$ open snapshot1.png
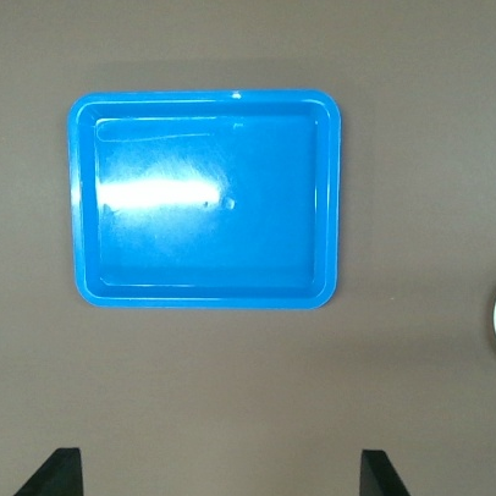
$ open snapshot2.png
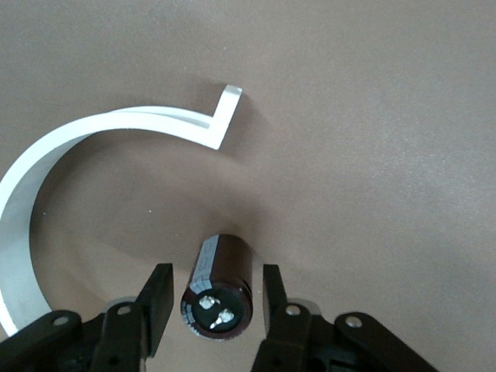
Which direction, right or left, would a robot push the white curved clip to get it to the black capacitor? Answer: right
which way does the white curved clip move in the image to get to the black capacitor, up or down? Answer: down
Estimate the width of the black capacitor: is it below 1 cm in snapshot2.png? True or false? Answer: false
